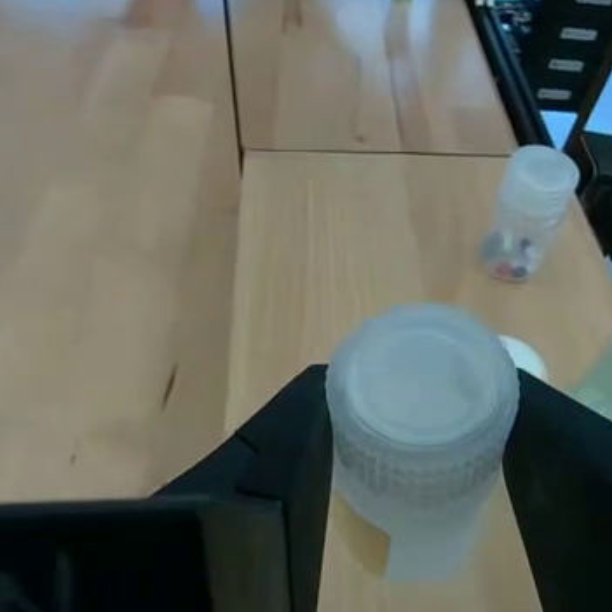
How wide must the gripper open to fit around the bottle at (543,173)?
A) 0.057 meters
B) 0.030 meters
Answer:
B)
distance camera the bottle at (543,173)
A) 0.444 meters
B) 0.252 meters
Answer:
B)
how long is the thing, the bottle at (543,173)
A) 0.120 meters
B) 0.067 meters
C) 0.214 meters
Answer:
B)
